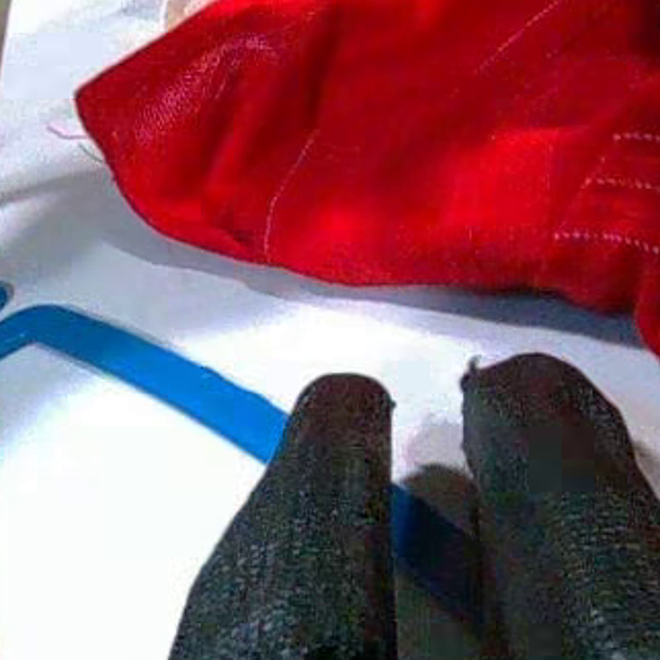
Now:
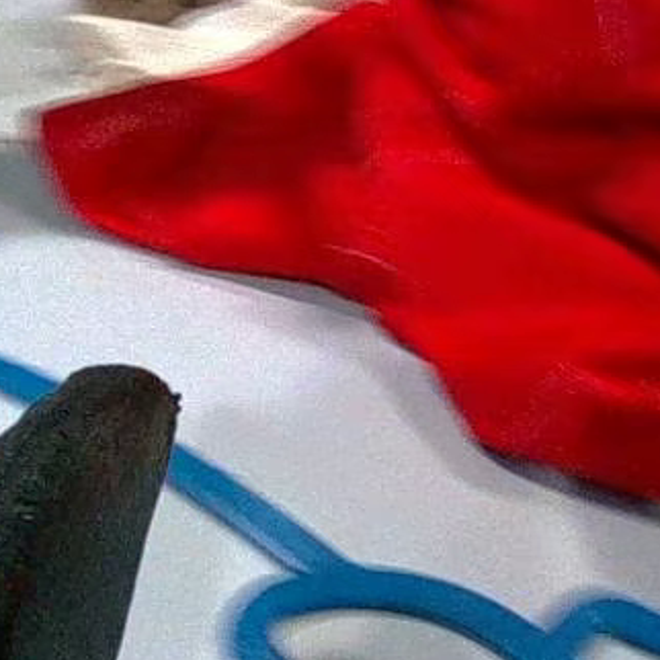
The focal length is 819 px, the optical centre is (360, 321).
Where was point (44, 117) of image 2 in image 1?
[89, 97]
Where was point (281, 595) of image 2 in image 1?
out of view
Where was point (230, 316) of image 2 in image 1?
[383, 375]
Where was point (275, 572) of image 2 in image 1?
out of view
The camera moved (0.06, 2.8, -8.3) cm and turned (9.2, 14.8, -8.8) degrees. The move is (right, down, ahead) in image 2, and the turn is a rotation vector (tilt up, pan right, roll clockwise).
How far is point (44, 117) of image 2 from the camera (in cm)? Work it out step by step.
Match in image 1: (89, 97)
Lens distortion: small
Corrected for the turn = (89, 97) rotated by (-9.2, -14.8, 8.8) degrees = (-125, 156)
Disparity in x = -125 - 44 = -169 px
Pixels from centre = -125 - 360 = -485 px
Depth = (focal length × move right - pixels from centre × move ahead) / disparity = (819 × 0.06 - (-485) × (-8.3)) / (-169) = (49.14 - 4025.5) / (-169) = -3976.36 / (-169) = 23.5 cm
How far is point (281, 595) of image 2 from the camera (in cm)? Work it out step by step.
Match in image 1: out of view, so can't triangulate
Depth ≈ 14.1 cm
